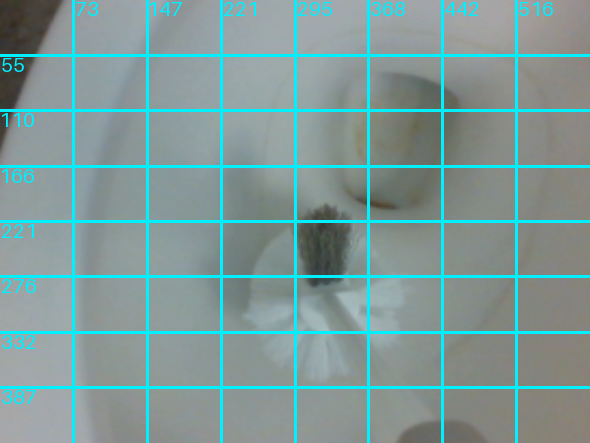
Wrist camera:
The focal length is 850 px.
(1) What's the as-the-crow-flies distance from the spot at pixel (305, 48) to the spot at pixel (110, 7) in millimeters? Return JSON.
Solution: {"estimate_mm": 186}
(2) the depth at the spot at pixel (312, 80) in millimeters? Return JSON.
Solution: {"estimate_mm": 534}
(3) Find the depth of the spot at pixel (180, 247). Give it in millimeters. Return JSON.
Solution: {"estimate_mm": 440}
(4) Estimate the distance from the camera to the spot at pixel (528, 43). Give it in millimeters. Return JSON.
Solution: {"estimate_mm": 497}
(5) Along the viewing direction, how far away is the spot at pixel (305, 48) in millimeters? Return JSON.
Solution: {"estimate_mm": 510}
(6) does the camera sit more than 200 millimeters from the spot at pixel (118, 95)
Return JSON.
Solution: {"estimate": true}
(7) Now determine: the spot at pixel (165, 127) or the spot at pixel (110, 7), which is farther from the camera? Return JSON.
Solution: {"estimate": "spot at pixel (165, 127)"}
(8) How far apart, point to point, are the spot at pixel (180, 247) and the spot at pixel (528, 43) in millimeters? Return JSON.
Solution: {"estimate_mm": 232}
